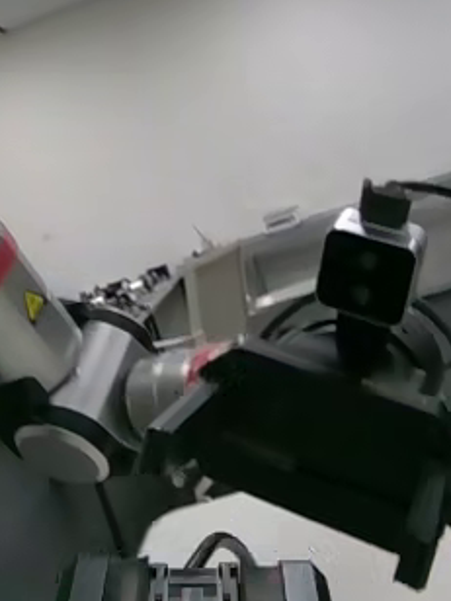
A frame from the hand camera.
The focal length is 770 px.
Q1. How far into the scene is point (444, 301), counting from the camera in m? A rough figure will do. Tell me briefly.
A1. The depth is 5.2 meters.

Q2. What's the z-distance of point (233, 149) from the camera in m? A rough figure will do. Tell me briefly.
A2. Point (233, 149) sits about 5.2 meters away.

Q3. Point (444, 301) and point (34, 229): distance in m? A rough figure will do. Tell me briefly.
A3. roughly 2.9 meters

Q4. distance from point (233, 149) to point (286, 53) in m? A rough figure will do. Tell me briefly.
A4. That's roughly 0.8 meters.

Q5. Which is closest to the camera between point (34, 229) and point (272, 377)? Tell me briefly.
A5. Point (272, 377), I think.

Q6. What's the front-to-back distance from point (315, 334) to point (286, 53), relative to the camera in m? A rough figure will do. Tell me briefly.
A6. Depth difference is 4.7 meters.

